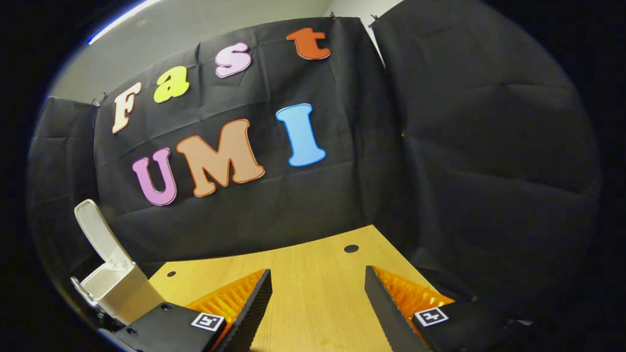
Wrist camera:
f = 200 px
the surface at (252, 58) distance from lens:
0.792 meters
the surface at (330, 245) distance from lens:
0.746 meters
the surface at (435, 238) distance from lens:
0.851 meters
the surface at (156, 195) distance from lens:
0.762 meters
the surface at (371, 207) distance from lens:
0.903 meters
the surface at (296, 122) distance from lens:
0.846 meters
lens-to-surface at (271, 113) distance:
0.833 meters
